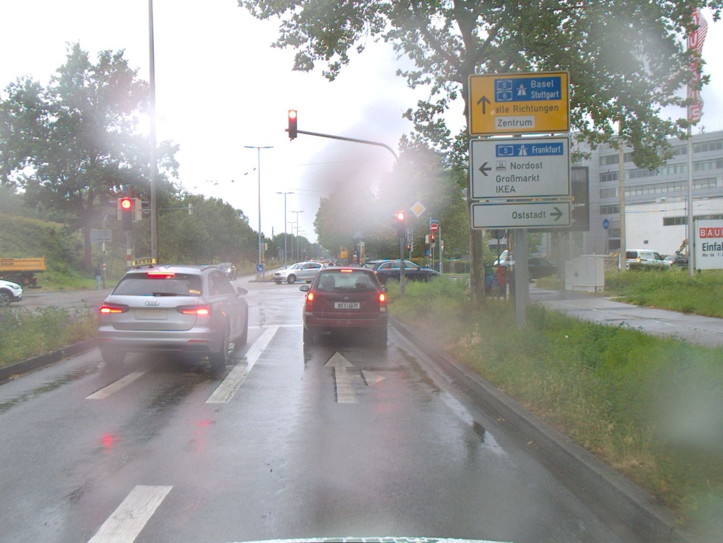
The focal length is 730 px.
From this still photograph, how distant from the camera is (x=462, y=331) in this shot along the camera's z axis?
1426 cm

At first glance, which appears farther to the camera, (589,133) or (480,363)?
(589,133)

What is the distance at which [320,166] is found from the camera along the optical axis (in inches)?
560

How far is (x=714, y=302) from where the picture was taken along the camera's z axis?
20.1 m

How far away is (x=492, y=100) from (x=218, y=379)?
25.5 feet

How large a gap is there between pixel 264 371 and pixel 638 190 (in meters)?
8.11

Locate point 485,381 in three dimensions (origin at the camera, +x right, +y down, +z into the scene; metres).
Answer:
(1.52, 1.27, 8.93)

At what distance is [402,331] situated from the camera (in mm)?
17069

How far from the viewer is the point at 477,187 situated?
571 inches

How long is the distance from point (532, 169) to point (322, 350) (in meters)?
5.39

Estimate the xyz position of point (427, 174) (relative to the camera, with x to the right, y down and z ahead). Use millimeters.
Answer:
(1328, -1848, 14680)

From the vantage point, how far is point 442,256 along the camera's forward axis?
1472cm

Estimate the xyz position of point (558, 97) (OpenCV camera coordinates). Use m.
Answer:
(3.85, -3.23, 14.35)

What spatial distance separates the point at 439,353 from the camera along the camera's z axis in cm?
1211

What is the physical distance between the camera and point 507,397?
25.5ft

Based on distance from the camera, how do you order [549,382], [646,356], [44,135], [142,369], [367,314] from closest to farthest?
[549,382] → [646,356] → [142,369] → [367,314] → [44,135]

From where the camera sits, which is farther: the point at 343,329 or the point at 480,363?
the point at 343,329

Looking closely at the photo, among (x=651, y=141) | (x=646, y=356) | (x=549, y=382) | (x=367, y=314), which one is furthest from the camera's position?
(x=651, y=141)

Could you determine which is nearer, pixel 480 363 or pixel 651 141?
pixel 480 363

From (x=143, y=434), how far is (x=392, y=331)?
791cm

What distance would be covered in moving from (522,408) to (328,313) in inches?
270

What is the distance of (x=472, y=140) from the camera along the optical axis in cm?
1451

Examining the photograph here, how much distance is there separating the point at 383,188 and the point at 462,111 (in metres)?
2.13
